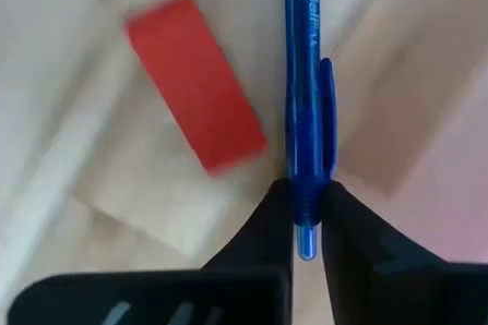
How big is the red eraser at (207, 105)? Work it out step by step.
Actual size ≈ 4.7 cm
Opposite edges: (155, 9), (237, 161)
Size in the image = √((237 − 155)² + (161 − 9)²) = 173 px
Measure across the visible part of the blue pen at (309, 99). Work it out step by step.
Actual size ≈ 1.4 cm
Opposite edges: (287, 100), (335, 99)
Size in the image = √((335 − 287)² + (100 − 99)²) = 48 px
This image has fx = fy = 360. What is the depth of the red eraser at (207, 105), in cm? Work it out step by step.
Distance = focal length × actual size ÷ size in the image = 360 × 4.7 ÷ 173 = 9.8 cm
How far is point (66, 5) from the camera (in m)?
0.094
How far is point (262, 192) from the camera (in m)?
0.110
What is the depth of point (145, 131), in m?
0.103
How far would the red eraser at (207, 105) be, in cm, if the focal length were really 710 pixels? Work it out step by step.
Distance = focal length × actual size ÷ size in the image = 710 × 4.7 ÷ 173 = 19.3 cm
